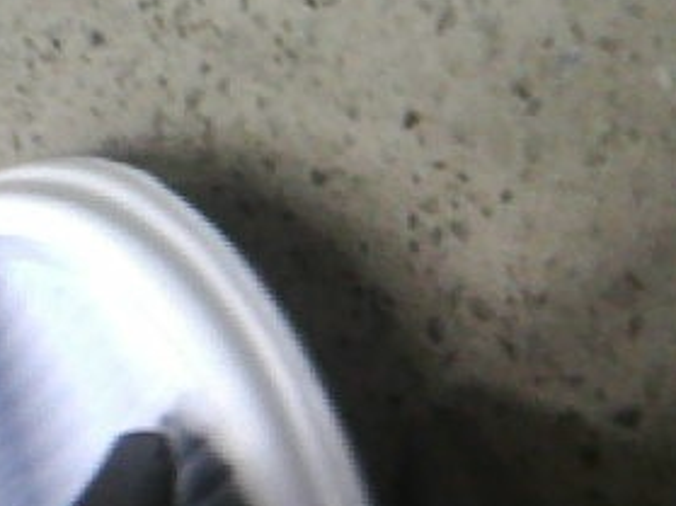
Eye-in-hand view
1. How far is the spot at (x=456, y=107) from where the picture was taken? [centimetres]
13.2 cm
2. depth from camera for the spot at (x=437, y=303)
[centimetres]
13.1 cm
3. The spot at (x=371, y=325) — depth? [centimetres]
13.6 cm
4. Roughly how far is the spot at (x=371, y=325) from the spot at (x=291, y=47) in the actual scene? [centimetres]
3.6 cm
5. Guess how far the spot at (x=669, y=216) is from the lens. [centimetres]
11.8 cm
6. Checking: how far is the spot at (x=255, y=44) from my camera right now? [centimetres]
14.9 cm
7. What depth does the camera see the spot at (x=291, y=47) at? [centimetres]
14.6 cm
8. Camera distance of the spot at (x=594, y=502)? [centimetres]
12.0 cm
